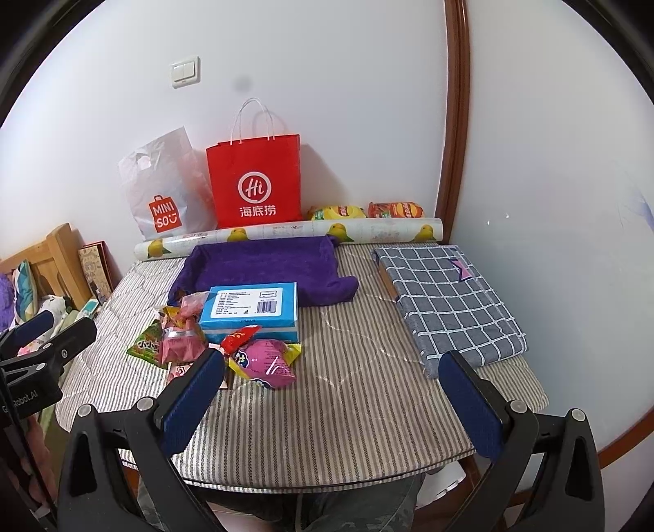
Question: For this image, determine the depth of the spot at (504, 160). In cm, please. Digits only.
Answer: 47.8

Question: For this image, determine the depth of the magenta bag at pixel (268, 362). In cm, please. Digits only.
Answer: 30.5

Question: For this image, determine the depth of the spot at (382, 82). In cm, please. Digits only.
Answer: 54.7

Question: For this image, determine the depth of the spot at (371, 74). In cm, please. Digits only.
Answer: 53.1

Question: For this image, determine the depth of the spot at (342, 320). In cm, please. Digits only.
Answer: 44.2

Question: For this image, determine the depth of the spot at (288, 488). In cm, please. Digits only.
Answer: 21.7

